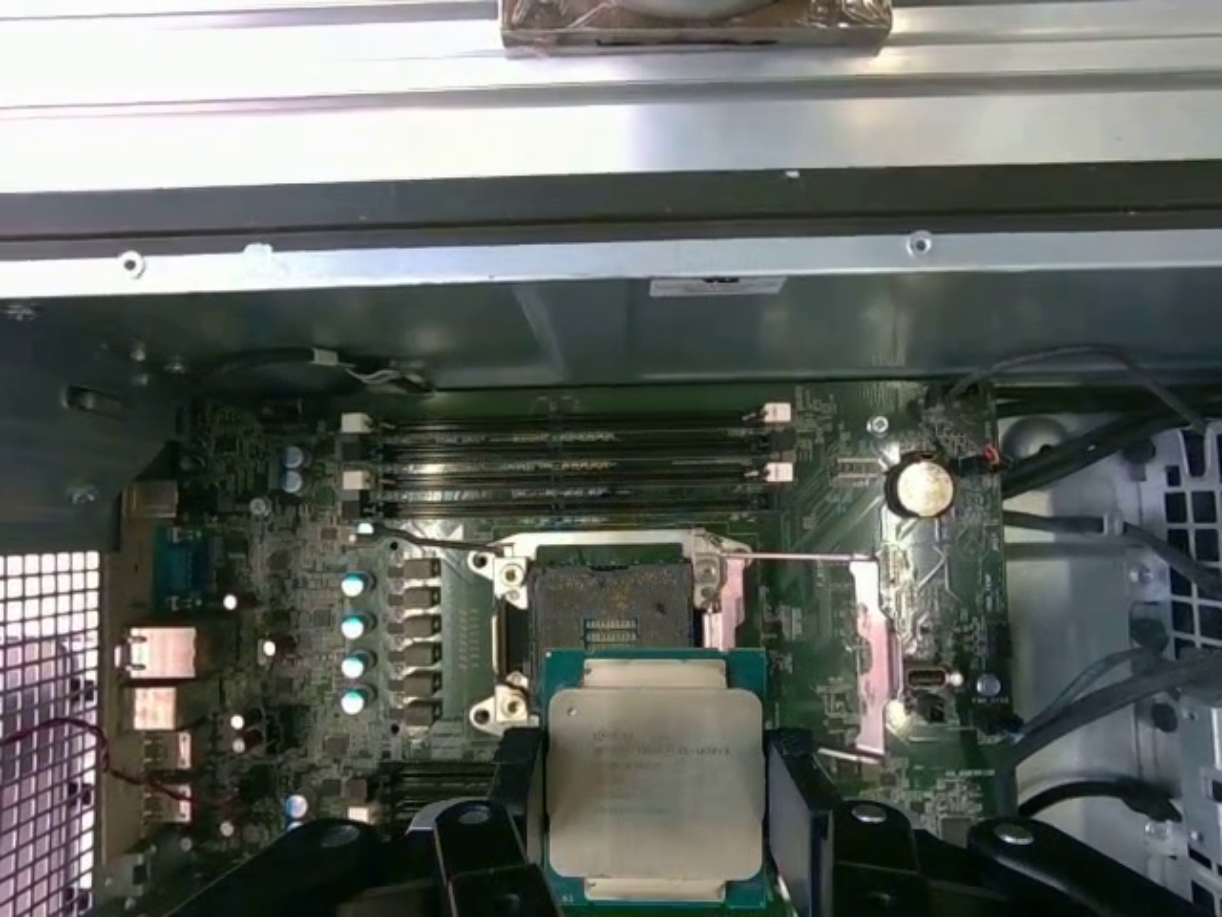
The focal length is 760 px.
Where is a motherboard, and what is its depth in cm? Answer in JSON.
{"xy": [375, 564], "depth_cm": 27.7}
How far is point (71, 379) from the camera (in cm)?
19.2
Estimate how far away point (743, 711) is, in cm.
15.2
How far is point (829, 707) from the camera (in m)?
0.270
